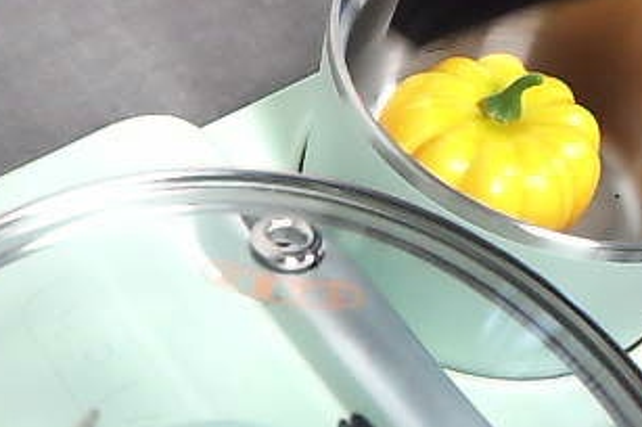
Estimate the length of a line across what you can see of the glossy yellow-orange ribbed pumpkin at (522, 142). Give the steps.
Physical size: about 7.7 cm
Opposite edges: (411, 78), (597, 186)
Size in pixels = sqrt((597 - 411)^2 + (186 - 78)^2) = 215 px
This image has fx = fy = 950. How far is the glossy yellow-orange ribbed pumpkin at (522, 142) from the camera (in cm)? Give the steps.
Distance from the camera = focal length * physical size / size in pixels = 950 * 7.7 / 215 = 34.0 cm
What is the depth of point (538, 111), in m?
0.344
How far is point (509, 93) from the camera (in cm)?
33.6
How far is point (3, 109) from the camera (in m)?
0.467
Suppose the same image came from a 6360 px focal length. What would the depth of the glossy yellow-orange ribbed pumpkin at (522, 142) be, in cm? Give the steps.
Distance from the camera = focal length * physical size / size in pixels = 6360 * 7.7 / 215 = 227.8 cm
